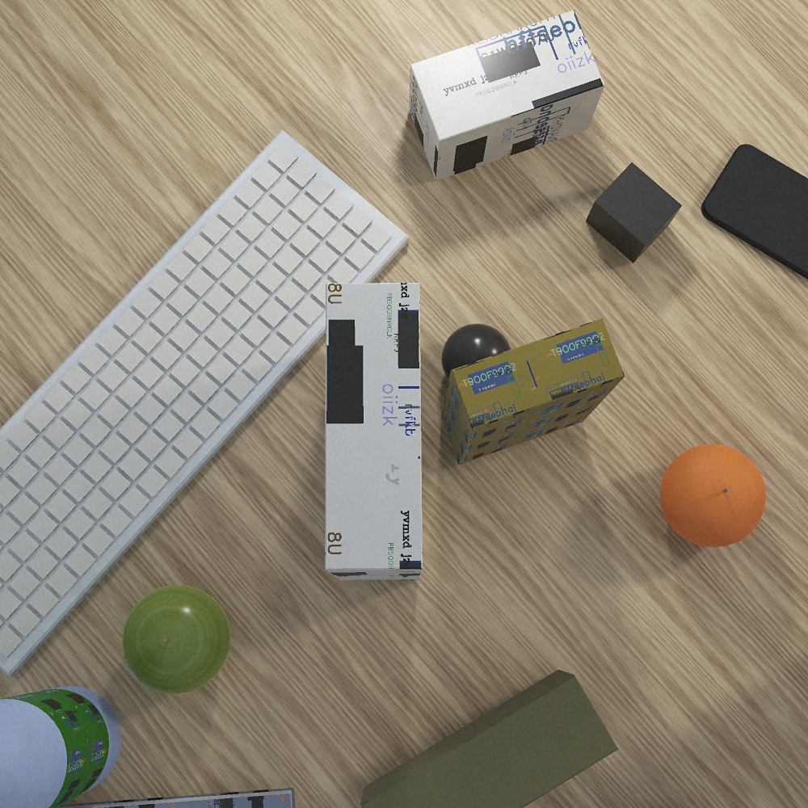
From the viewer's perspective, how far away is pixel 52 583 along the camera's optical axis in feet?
2.96

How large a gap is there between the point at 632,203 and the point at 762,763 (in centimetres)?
41.5

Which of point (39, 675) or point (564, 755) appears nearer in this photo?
point (564, 755)

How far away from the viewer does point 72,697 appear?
843 mm

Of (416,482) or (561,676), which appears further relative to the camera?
(561,676)

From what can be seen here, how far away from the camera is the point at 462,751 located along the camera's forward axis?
816 millimetres

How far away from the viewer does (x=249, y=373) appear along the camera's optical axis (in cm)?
93.0

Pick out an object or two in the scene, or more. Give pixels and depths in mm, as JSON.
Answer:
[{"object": "box", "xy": [504, 94], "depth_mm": 897}]

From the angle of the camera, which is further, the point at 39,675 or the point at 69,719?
the point at 39,675

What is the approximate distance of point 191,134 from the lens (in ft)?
3.21

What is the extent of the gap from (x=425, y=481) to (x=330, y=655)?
0.14 meters

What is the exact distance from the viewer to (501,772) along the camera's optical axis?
2.670 feet

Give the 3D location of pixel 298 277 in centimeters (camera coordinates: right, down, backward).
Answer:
(-7.9, -9.5, -94.2)

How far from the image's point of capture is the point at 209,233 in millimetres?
948

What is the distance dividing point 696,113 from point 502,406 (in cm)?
36.1

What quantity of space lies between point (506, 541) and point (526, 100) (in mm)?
320

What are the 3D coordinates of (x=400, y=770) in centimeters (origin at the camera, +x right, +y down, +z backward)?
(-0.3, 25.3, -86.5)

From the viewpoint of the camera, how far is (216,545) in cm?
92.5
